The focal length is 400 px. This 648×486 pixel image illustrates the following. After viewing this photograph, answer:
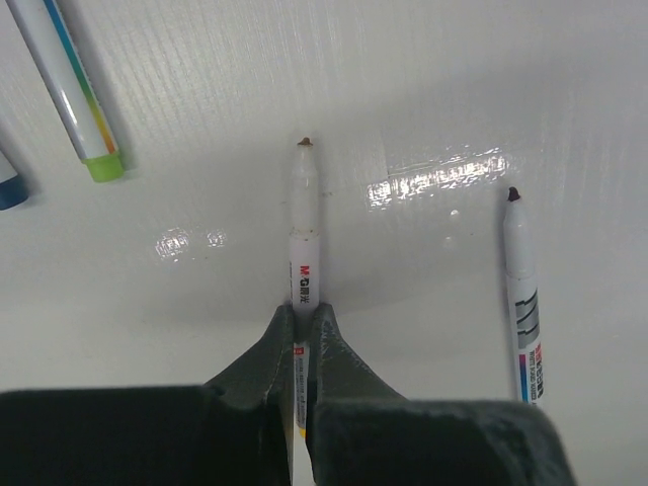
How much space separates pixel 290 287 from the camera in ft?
0.465

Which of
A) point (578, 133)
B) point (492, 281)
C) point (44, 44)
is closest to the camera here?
point (44, 44)

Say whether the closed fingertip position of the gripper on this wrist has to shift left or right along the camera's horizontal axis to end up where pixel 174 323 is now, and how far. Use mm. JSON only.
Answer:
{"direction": "left", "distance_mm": 50}

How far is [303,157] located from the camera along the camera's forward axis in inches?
4.50

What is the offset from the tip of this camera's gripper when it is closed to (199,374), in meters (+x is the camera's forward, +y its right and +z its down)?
(0.014, -0.045, 0.028)

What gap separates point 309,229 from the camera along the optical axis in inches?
4.84

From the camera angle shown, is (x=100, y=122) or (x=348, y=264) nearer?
(x=100, y=122)

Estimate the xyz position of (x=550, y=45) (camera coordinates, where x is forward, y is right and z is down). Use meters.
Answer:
(0.105, 0.060, -0.054)

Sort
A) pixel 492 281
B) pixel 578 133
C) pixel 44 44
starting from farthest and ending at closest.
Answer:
pixel 492 281 > pixel 578 133 > pixel 44 44

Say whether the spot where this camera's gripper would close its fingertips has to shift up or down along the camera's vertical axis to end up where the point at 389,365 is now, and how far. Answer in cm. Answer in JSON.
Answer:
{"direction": "down", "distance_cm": 2.4}

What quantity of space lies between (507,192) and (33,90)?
0.142 m

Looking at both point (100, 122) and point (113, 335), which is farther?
point (113, 335)

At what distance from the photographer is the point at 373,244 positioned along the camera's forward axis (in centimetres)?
13.4

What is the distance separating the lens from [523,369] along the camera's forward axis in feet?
0.516

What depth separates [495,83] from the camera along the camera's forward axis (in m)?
0.109

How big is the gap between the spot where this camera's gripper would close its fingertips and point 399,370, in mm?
49

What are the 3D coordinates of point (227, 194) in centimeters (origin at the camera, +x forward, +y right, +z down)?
(12.3, -3.2, -1.6)

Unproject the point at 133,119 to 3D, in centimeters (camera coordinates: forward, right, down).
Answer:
(11.1, -5.6, -3.6)

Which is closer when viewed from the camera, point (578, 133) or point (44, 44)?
point (44, 44)

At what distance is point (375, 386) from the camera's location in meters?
0.078

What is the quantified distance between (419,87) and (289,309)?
81 mm

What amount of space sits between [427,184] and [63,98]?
0.342ft

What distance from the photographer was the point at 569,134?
4.61 inches

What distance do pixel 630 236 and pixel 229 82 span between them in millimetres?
142

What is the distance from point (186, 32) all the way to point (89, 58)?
27 mm

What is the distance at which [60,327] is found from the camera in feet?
0.486

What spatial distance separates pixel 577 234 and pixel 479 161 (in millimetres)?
47
